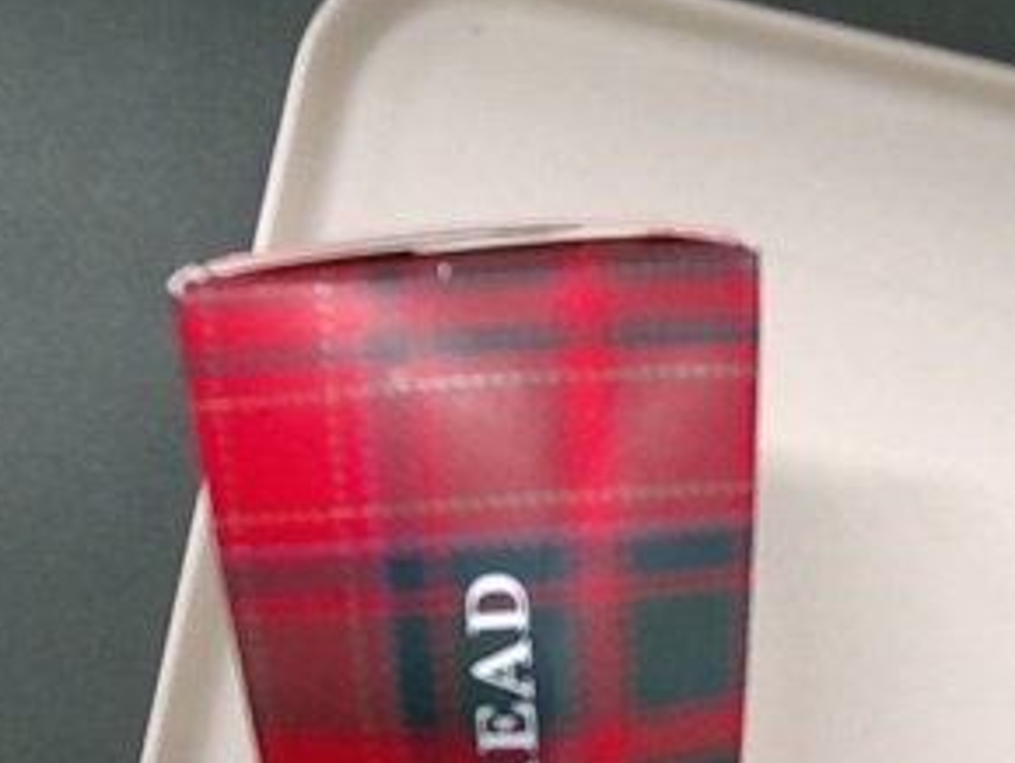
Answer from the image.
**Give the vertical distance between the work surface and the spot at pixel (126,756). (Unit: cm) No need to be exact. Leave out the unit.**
0

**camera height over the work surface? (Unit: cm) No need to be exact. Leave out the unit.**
29

